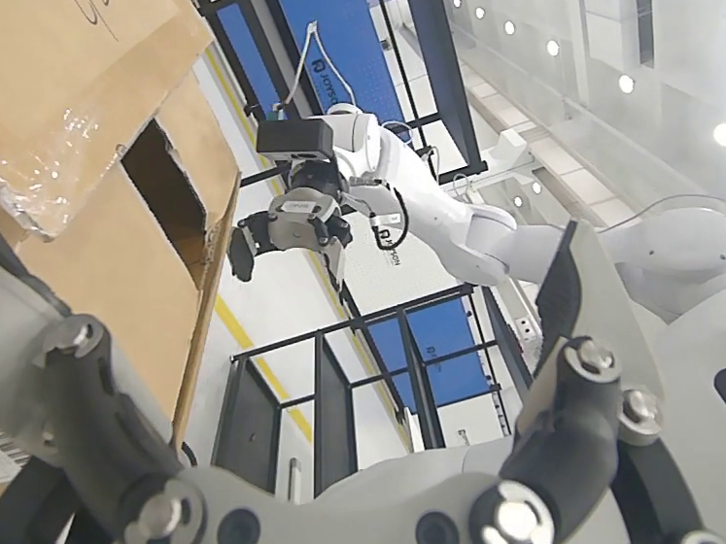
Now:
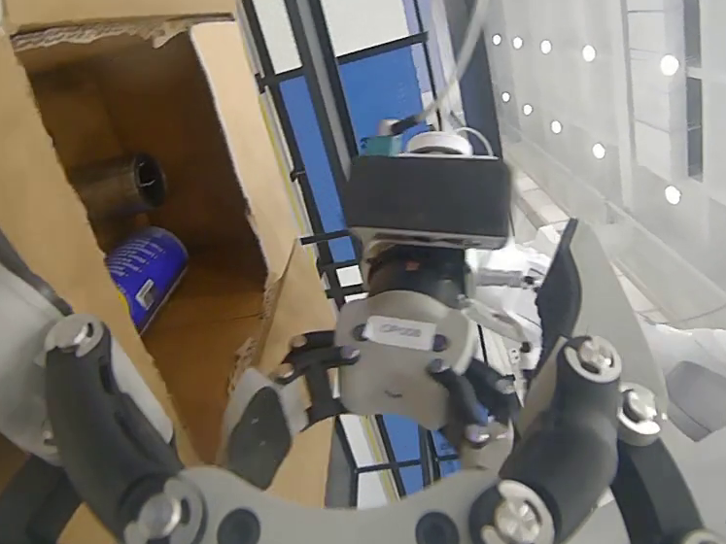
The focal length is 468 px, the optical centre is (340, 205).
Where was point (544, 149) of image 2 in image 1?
[499, 51]
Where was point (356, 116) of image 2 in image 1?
[300, 37]
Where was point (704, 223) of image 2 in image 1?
[657, 109]
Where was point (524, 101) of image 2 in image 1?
[475, 4]
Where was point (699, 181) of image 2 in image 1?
[651, 67]
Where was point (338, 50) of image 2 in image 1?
out of view
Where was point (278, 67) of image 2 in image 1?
out of view
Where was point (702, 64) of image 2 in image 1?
out of view
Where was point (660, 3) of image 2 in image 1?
out of view
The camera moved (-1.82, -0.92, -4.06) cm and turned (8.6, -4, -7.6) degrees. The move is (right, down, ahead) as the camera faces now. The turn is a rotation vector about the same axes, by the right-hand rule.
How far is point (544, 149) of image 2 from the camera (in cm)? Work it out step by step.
Match in image 1: (499, 51)
Lens distortion: small
Corrected for the turn = (499, 51) rotated by (-8.6, 4, 7.6) degrees = (545, 146)
Disparity in y = 146 - 149 = -3 px, too small to triangulate
Estimated depth ≈ 626.1 cm
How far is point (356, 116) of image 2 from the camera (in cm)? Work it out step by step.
Match in image 1: (300, 37)
Lens distortion: small
Corrected for the turn = (300, 37) rotated by (-8.6, 4, 7.6) degrees = (351, 111)
Disparity in x = 351 - 356 = -5 px, too small to triangulate
Estimated depth ≈ 317.1 cm
